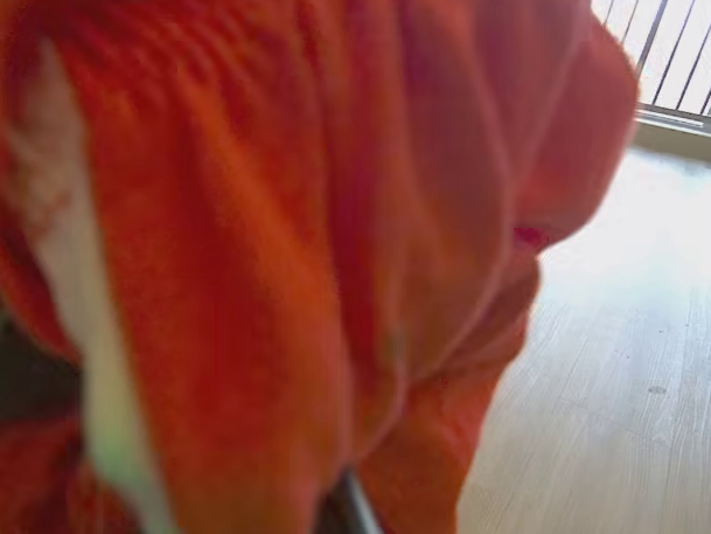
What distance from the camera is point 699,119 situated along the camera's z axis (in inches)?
127.86

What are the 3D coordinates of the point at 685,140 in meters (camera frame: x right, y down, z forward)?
(1.602, -0.620, 3.155)

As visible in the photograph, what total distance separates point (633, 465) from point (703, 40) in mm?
2982

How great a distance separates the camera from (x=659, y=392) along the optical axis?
1.141 m

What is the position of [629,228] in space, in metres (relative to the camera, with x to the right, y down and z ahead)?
(0.834, -0.118, 1.960)

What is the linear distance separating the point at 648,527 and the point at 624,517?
30 mm

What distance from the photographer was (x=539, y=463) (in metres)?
0.899

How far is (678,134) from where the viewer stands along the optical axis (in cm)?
316.3

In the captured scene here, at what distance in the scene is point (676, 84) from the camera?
10.839 ft

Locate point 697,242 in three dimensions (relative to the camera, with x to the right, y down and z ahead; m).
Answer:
(1.015, -0.073, 1.936)

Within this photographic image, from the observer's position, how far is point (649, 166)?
9.162 feet

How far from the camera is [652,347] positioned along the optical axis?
1286 mm

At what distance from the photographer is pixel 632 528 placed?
2.695 feet

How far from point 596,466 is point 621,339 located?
0.441 meters

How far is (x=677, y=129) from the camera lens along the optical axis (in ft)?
10.408
